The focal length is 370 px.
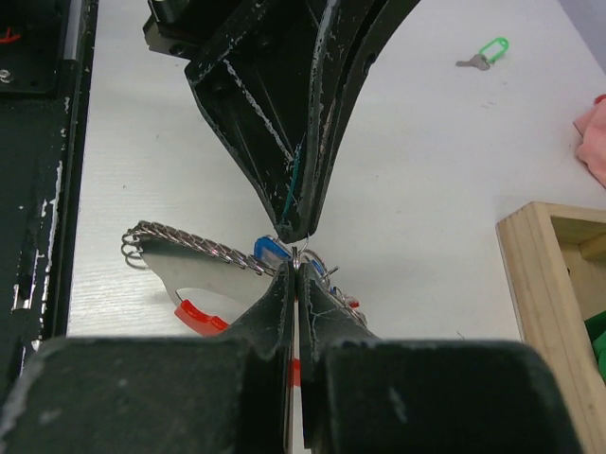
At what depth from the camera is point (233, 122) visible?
16.0 cm

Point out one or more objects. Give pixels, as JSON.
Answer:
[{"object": "blue-headed key", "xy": [272, 251]}]

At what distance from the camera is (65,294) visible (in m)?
0.261

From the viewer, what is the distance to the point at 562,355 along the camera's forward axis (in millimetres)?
287

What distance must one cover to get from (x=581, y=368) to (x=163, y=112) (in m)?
0.407

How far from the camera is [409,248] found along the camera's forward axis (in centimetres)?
34.2

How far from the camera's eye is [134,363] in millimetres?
33

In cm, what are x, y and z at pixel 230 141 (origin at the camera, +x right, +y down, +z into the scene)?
(-3.1, -3.8, 16.1)

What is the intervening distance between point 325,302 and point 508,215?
35.8cm

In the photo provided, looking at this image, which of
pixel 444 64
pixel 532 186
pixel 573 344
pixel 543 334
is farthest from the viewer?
pixel 444 64

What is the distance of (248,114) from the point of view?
0.155m

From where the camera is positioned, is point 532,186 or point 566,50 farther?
point 566,50

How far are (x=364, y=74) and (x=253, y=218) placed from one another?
19.1 centimetres

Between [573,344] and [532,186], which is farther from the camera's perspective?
[532,186]

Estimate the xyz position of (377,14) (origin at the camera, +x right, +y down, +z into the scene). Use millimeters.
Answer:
(26, -76, 130)

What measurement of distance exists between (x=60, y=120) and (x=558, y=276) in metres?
0.440

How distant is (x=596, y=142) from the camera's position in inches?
17.19

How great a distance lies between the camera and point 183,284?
21.0 centimetres
